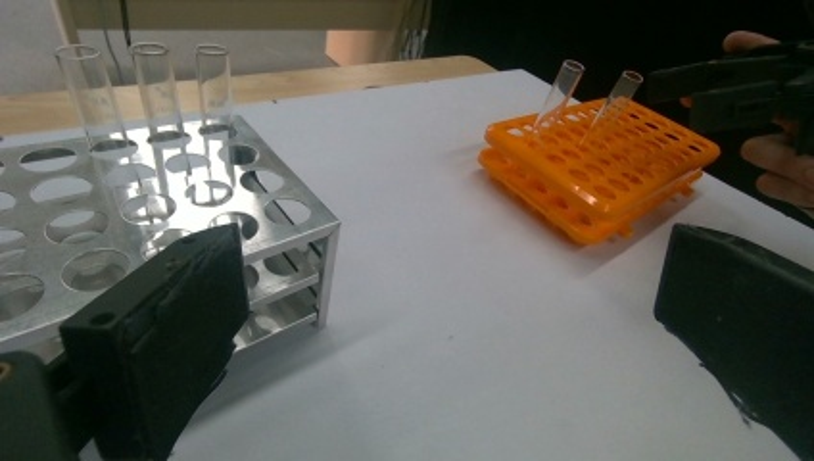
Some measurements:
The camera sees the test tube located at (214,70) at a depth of 7.6 inches.
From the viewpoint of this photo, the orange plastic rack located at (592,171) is 13.1 inches away.
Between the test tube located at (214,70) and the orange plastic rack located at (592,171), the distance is 10.9 inches.
